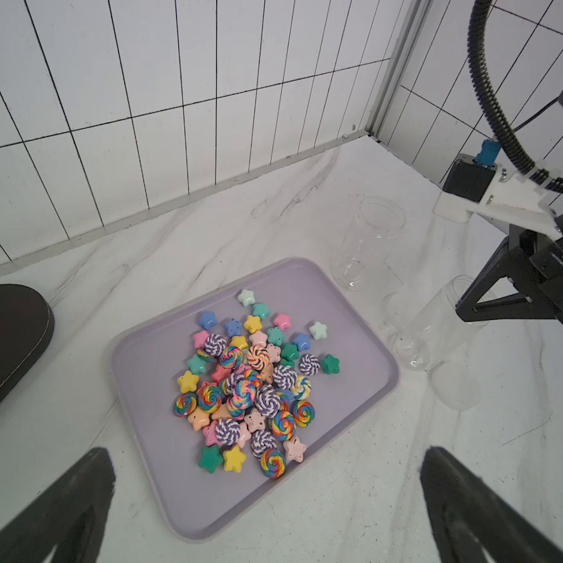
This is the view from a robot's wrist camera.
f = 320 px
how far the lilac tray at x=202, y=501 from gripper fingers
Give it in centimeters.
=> 25.1 cm.
